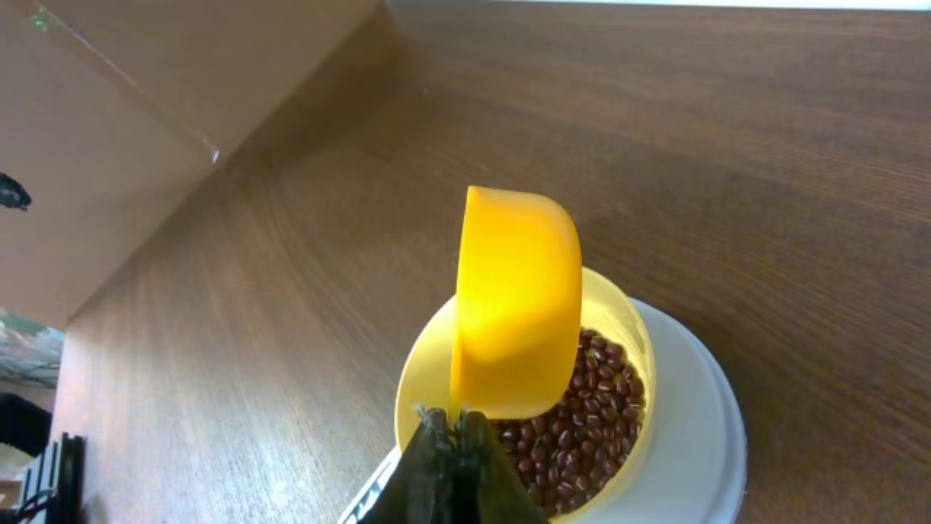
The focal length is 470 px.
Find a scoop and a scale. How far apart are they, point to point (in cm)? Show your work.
Scoop: at (518, 284), depth: about 11.3 cm
Scale: at (687, 488), depth: about 18.6 cm
Difference across the image: about 11.4 cm
Depth difference = 18.6 - 11.3 = 7.3 cm
Total distance = sqrt(difference across the image^2 + depth difference^2) = sqrt(11.4^2 + 7.3^2) = 13.5 cm
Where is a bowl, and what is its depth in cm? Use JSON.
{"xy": [608, 313], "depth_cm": 21.4}
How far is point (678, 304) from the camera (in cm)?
26.9
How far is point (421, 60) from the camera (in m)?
0.63
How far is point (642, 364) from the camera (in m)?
0.20
